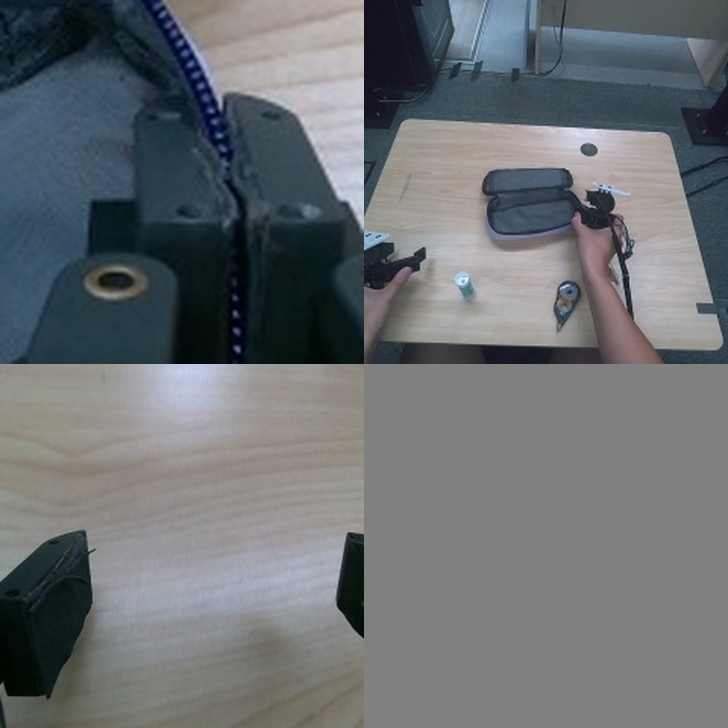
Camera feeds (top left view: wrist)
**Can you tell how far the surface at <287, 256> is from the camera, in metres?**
0.079 metres.

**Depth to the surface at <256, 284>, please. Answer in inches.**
3.2 inches.

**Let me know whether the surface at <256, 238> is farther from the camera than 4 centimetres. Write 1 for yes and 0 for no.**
1

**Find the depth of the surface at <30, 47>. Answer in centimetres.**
15.0 centimetres.

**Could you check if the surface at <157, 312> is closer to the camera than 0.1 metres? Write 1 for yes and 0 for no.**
1

